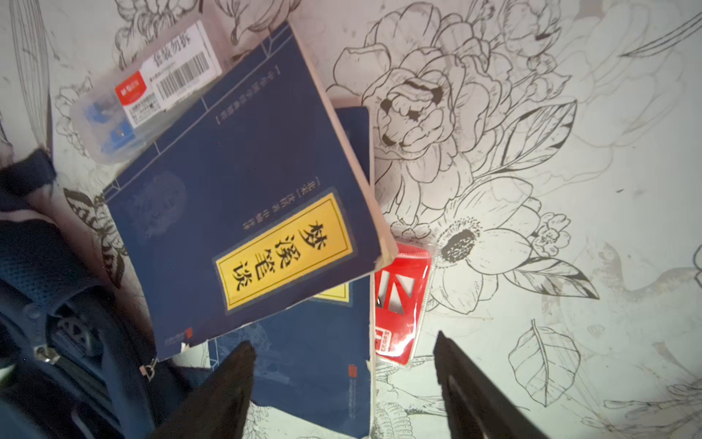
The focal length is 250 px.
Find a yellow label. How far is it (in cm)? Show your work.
Pixel: (308, 241)
Edges: (270, 230), (293, 279)
Size in the image = sqrt((293 - 270)**2 + (279 - 230)**2) = 54 px
Actual size ~ 2.9 cm
Distance = focal length * actual size / size in the image = 250 * 2.9 / 54 = 13.4 cm
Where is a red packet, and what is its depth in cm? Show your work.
Pixel: (400, 279)
Edges: (385, 358), (408, 244)
Size in the image = sqrt((408 - 385)**2 + (358 - 244)**2) = 116 px
Actual size ~ 7.8 cm
Distance = focal length * actual size / size in the image = 250 * 7.8 / 116 = 16.8 cm
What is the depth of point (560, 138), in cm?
13.4
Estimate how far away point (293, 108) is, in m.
0.131
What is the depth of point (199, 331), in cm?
16.1
